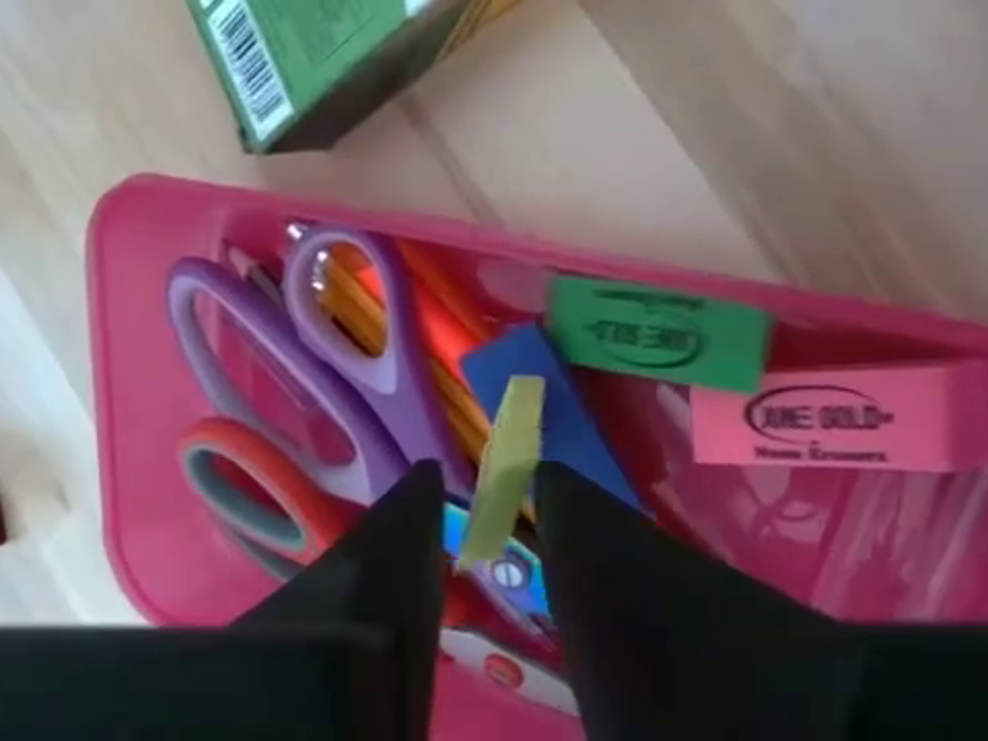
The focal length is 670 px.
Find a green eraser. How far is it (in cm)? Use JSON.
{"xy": [653, 336], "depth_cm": 13.8}
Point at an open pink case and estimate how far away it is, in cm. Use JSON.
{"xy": [921, 556], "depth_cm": 12.9}
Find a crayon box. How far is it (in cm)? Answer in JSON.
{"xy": [328, 58], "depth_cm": 14.4}
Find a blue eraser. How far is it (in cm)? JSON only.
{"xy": [577, 445], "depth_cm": 14.6}
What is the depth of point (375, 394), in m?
0.166
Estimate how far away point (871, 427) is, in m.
0.123
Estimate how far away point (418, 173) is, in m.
0.170
